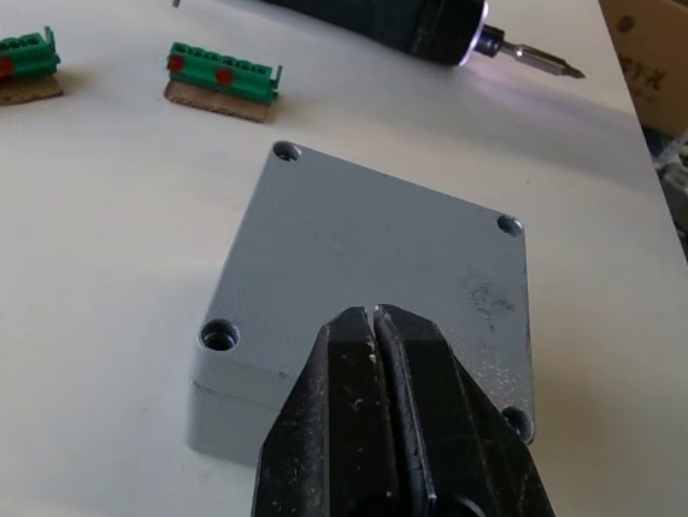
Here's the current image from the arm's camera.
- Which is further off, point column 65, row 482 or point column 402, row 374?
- That would be point column 65, row 482.
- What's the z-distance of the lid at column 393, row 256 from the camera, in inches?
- I'd estimate 5.5 inches.
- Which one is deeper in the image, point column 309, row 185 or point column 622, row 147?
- Point column 622, row 147 is further away.
